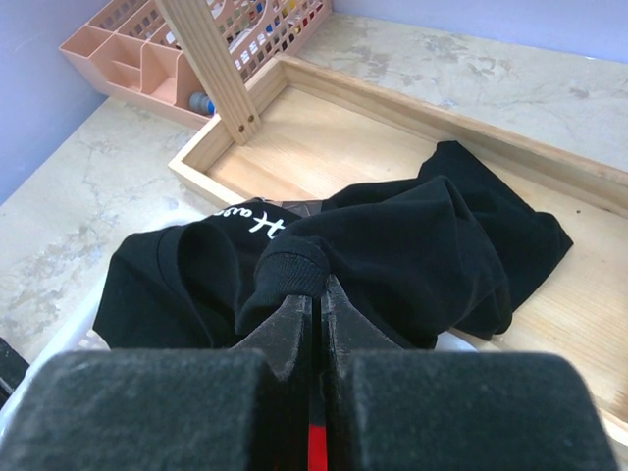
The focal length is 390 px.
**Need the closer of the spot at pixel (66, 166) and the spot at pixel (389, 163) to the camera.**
the spot at pixel (389, 163)

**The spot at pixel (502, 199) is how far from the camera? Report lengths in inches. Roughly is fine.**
15 inches

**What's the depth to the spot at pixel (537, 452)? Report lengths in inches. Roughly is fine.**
1 inch

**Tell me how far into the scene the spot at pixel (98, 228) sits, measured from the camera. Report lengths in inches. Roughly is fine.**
21 inches

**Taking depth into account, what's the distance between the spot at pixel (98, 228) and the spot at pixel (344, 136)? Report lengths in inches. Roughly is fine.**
15 inches

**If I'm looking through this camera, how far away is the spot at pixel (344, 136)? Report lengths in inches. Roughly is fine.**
21 inches

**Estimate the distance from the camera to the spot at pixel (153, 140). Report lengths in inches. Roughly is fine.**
24 inches

